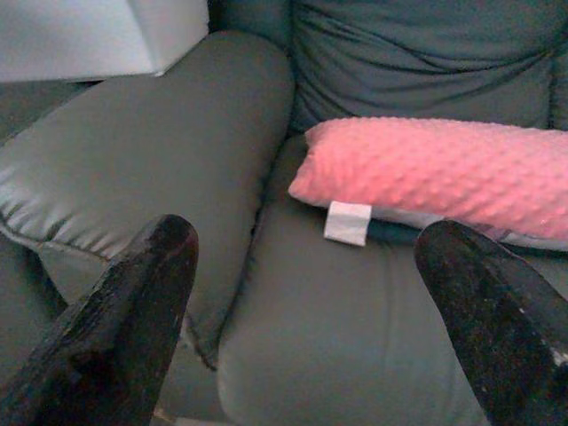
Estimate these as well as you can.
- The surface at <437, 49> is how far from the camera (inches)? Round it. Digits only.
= 23
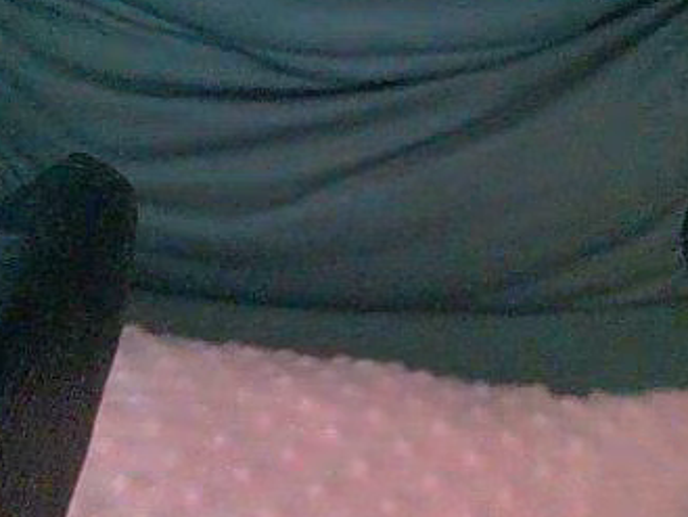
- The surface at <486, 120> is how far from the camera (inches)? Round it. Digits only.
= 17
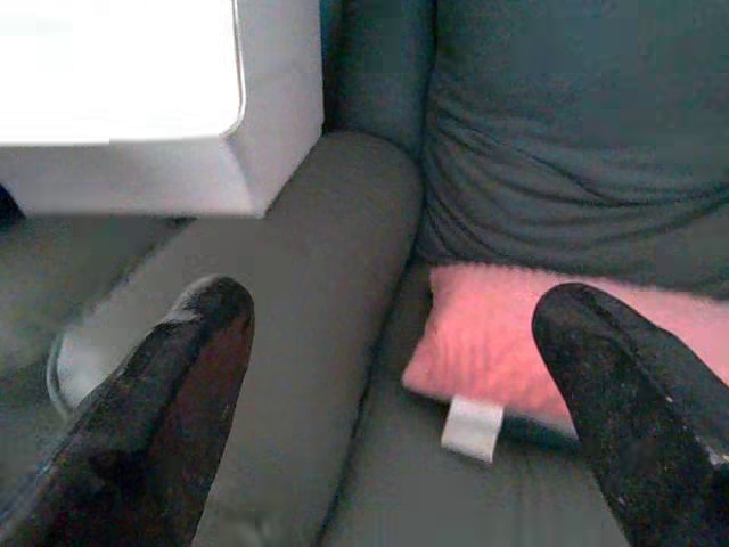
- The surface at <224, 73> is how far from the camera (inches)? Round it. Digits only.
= 13
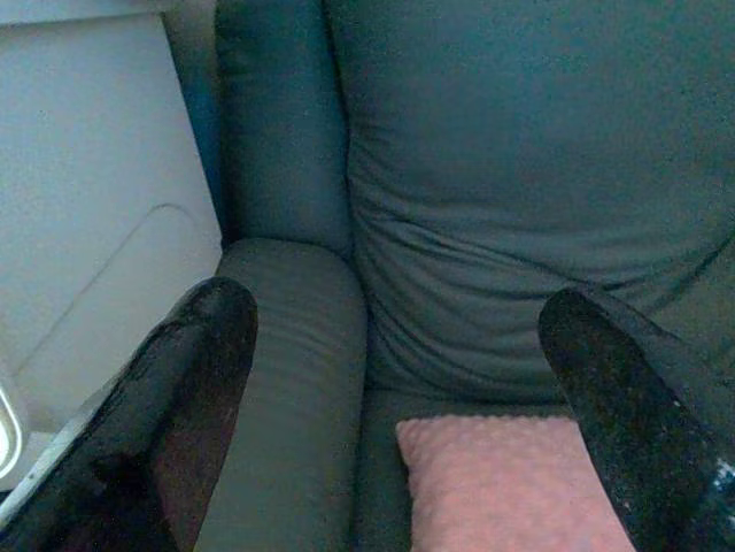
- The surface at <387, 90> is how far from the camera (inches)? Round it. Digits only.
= 18
